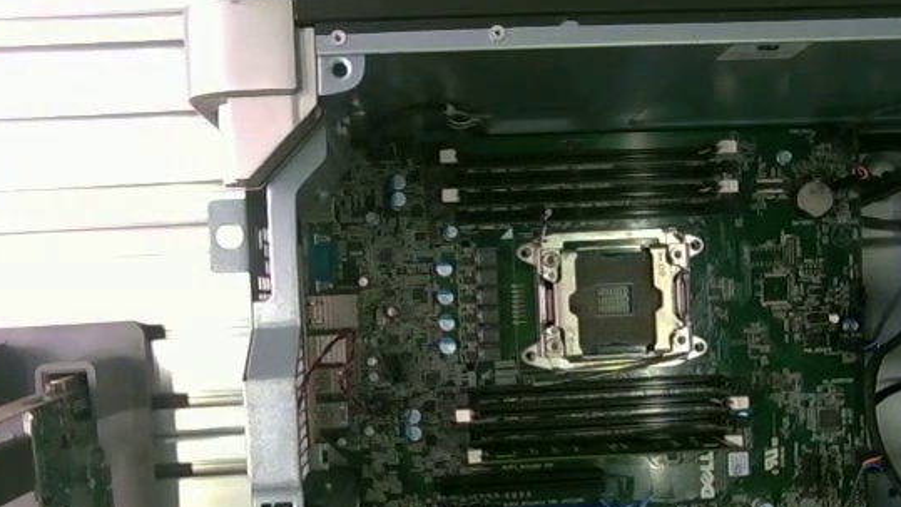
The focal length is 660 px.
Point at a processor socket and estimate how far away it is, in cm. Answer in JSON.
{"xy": [612, 286], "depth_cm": 35.8}
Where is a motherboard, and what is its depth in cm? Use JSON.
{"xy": [584, 340], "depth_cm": 35.7}
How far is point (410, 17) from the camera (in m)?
0.204
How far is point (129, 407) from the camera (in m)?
0.364
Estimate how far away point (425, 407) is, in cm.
35.8
